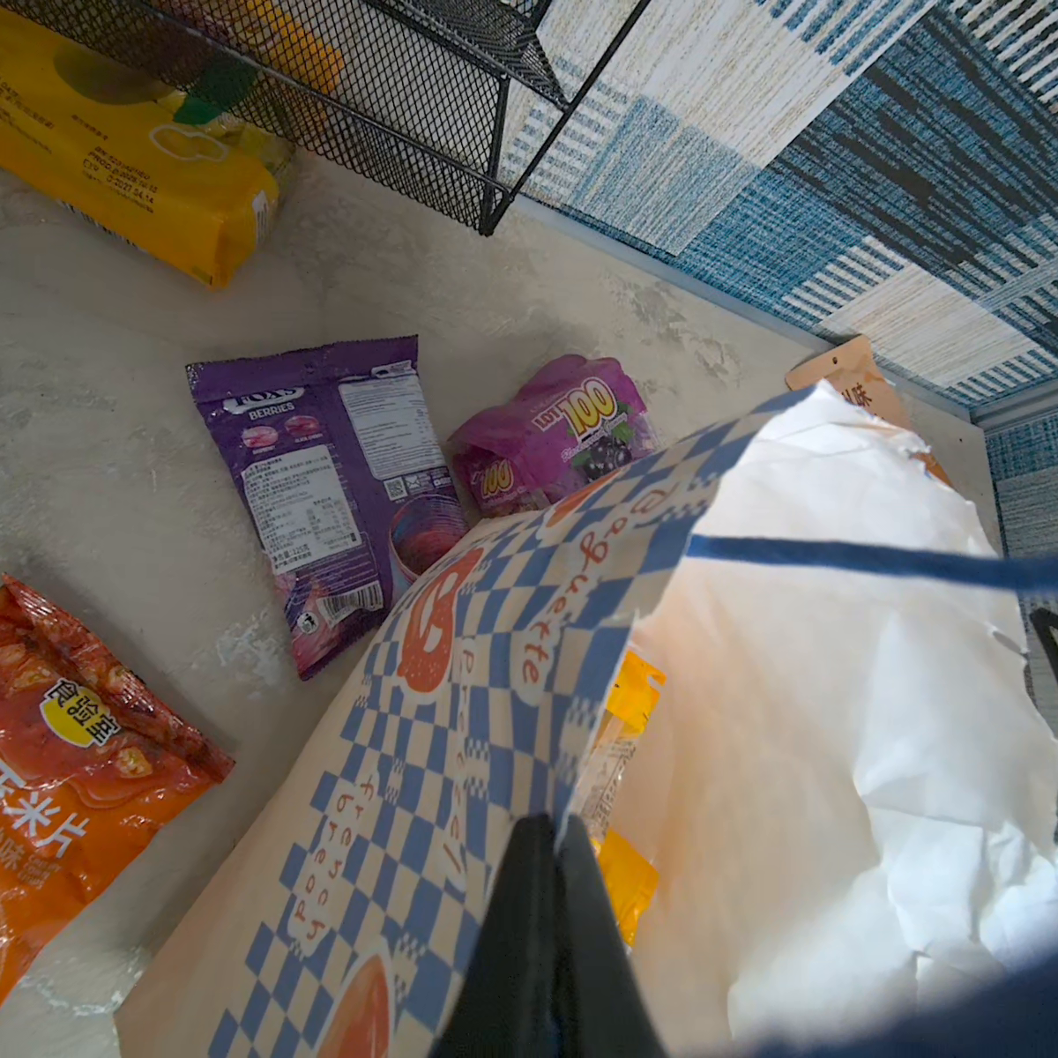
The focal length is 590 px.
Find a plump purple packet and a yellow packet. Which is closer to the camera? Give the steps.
Plump purple packet: at (567, 431), depth: about 38.3 cm
Yellow packet: at (62, 115), depth: about 28.7 cm
Compare the depths: 28.7 < 38.3
Closer: yellow packet
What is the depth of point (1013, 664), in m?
0.242
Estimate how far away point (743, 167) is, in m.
0.501
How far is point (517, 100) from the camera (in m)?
0.452
